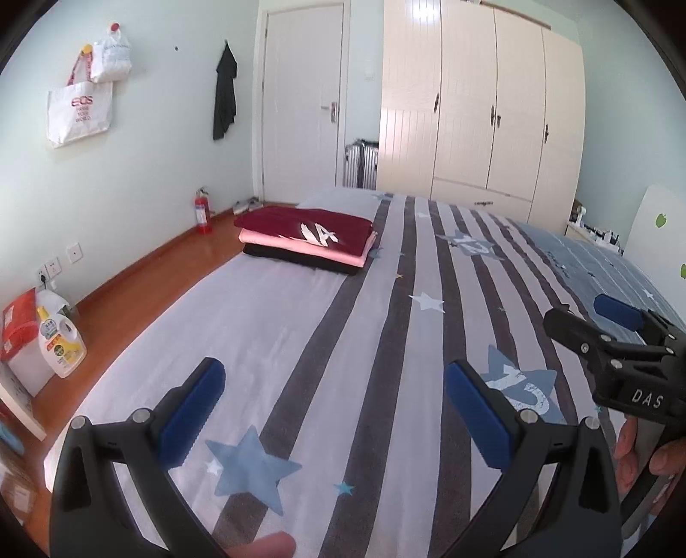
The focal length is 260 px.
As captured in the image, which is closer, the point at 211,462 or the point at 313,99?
the point at 211,462

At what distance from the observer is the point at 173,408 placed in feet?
0.21

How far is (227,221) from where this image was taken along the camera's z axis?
2152 millimetres

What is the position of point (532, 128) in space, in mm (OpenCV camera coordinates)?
(1334, -1068, 1219)

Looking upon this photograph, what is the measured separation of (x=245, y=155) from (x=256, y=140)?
0.656 feet

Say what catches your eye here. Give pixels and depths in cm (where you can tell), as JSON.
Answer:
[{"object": "detergent bottle", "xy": [60, 344]}, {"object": "striped bed", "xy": [279, 326], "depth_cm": 38.8}, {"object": "suitcase", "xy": [360, 165], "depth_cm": 183.7}, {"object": "cream wardrobe", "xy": [472, 107], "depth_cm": 130.8}, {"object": "fire extinguisher", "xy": [202, 210], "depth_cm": 175.9}]

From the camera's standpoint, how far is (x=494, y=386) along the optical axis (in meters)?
0.29

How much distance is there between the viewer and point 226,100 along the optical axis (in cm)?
165.8

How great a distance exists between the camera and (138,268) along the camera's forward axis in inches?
54.01

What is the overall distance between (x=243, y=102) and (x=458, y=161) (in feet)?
6.50

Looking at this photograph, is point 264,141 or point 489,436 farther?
point 264,141

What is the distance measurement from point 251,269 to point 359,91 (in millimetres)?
2173

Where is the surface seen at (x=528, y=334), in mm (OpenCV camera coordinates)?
(341, 96, 380)

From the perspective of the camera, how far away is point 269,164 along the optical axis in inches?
95.86

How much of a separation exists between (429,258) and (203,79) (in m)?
2.12

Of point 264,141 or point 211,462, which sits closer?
point 211,462

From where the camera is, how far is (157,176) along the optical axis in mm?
1351

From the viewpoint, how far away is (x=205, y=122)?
5.263 ft
